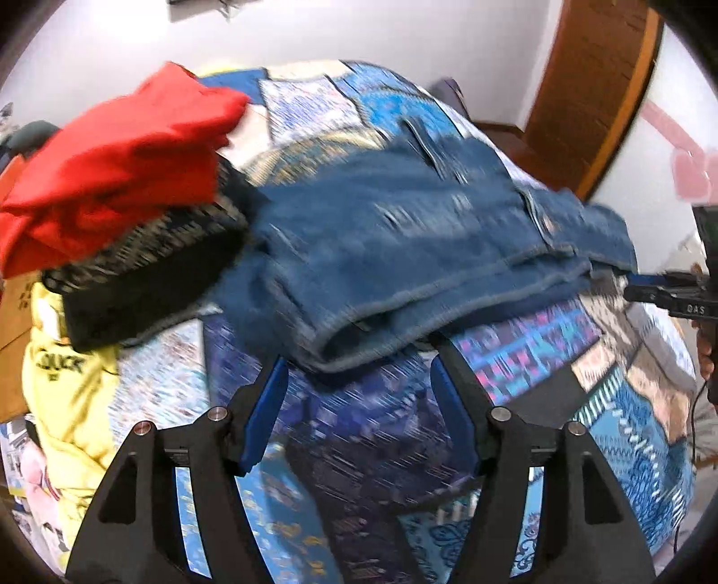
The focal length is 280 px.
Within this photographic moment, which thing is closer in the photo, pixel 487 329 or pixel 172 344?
pixel 487 329

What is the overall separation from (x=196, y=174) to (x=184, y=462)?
19.6 cm

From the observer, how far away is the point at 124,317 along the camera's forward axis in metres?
0.206

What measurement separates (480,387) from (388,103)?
20.90 inches

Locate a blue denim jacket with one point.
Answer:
[404,243]

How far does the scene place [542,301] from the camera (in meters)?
0.194

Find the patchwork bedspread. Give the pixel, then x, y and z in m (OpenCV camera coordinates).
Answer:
(359, 440), at (0.000, 0.088, 0.143)

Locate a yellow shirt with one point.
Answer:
[68,387]

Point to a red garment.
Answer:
(111, 167)

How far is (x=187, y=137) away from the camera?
139 millimetres

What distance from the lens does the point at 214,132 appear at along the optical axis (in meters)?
0.154

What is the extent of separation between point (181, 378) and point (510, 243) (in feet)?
0.956

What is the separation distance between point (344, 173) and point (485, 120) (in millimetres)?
1961

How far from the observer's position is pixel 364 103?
1.419ft

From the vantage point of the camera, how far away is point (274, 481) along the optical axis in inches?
5.99

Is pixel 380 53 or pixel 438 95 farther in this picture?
pixel 438 95

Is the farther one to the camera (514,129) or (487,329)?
(514,129)

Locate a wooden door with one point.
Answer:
(592, 85)

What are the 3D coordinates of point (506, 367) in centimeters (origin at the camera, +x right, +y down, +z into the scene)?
(10.1, 5.3, 16.5)

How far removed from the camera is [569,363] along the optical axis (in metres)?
0.167

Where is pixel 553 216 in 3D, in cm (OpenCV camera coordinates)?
(16.5, -6.2, 18.6)

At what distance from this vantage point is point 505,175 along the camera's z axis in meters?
0.342
